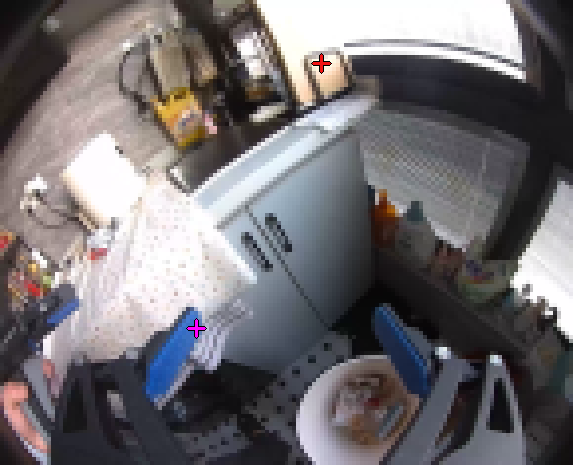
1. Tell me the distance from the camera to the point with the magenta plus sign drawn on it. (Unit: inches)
Close to 4.1 in.
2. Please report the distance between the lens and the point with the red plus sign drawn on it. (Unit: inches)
The camera is 14.2 in from the point with the red plus sign drawn on it.
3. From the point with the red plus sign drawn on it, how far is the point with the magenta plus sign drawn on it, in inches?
Close to 20.9 in.
